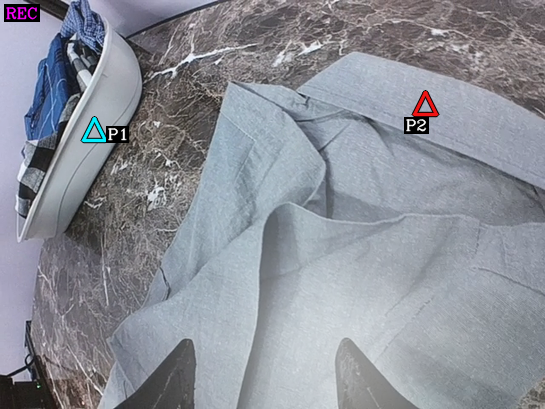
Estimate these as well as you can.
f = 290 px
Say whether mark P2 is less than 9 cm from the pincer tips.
No.
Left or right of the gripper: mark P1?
left
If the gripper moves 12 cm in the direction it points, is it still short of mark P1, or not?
Yes.
